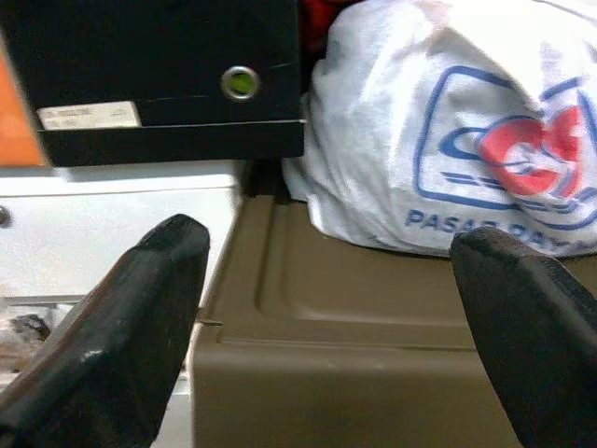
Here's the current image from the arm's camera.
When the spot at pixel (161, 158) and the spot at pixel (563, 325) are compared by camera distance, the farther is the spot at pixel (161, 158).
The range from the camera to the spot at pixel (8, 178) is thirty-three centimetres.
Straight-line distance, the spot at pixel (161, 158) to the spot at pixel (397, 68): twenty centimetres.
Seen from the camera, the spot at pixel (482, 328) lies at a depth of nine centimetres.
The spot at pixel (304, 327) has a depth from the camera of twenty-four centimetres.
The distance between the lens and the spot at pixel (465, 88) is twenty-six centimetres.
